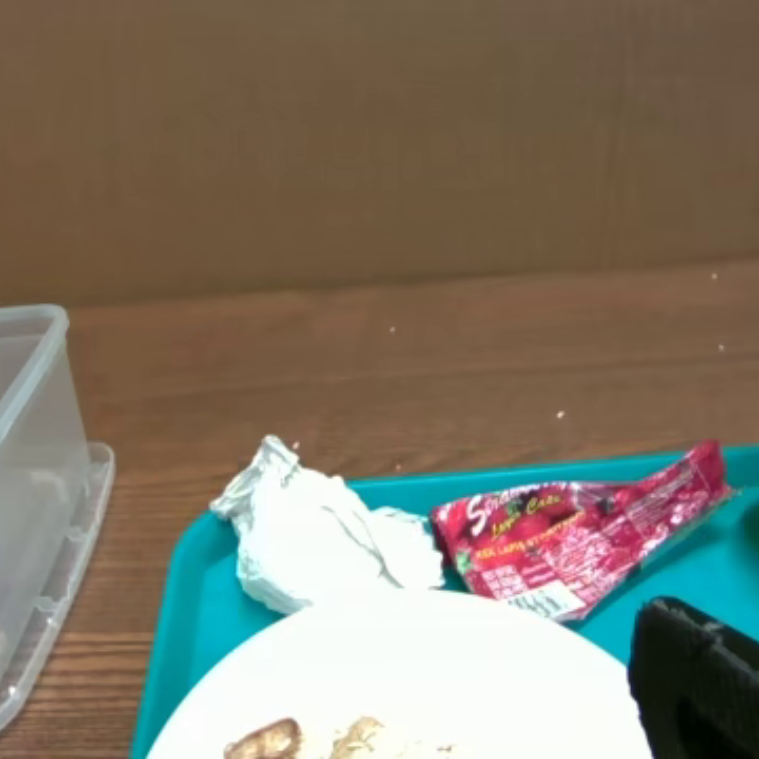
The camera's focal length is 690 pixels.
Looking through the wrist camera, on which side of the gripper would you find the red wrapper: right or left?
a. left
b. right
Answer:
b. right
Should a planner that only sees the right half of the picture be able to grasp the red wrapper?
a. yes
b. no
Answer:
a. yes
